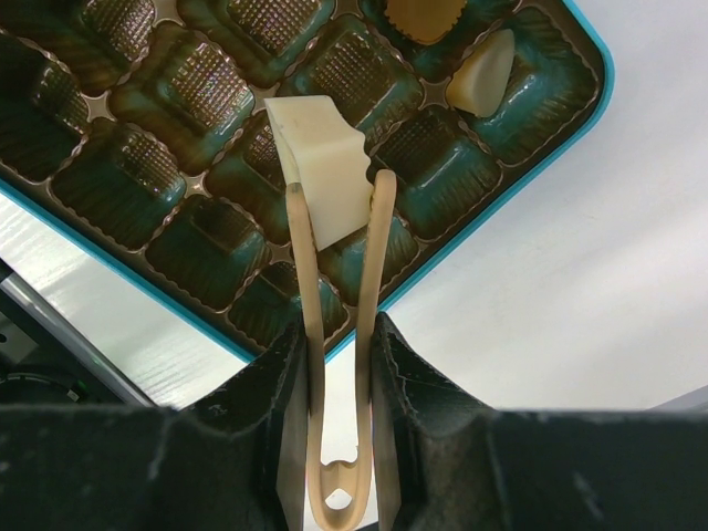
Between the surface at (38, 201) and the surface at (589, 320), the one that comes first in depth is the surface at (38, 201).
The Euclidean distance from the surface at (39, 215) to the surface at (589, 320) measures 278 mm.
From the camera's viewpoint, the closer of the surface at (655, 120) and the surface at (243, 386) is the surface at (243, 386).
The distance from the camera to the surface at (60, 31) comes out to 178 mm.
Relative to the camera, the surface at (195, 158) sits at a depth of 196 mm.
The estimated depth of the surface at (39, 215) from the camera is 183 mm.
